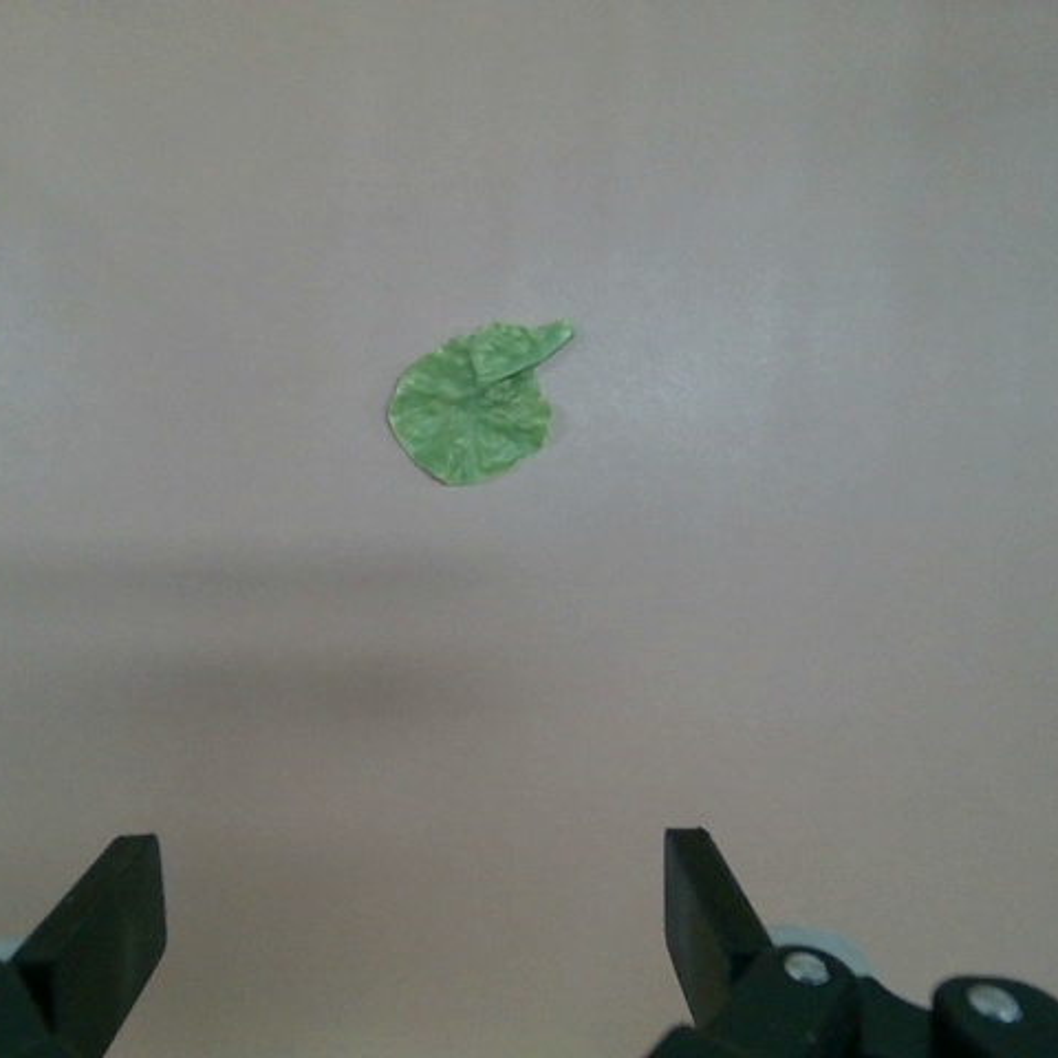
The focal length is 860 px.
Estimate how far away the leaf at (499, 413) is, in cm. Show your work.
Physical size ≈ 9.9 cm
Edge pixels: (460, 335), (521, 457)
Apparent size = √((521 − 460)² + (457 − 335)²) = 136 px
Depth = focal length × physical size ÷ apparent size = 860 × 9.9 ÷ 136 = 62.6 cm
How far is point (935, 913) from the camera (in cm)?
65.3
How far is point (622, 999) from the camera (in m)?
0.67
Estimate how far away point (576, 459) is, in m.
0.63
